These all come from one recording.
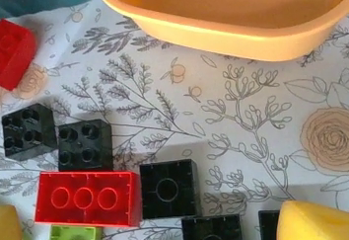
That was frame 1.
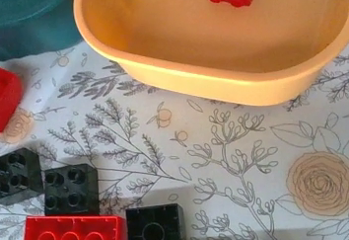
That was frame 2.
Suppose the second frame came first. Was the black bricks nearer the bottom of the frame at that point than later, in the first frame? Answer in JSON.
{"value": "yes"}
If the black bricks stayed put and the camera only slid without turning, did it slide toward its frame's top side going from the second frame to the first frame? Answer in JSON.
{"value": "no"}
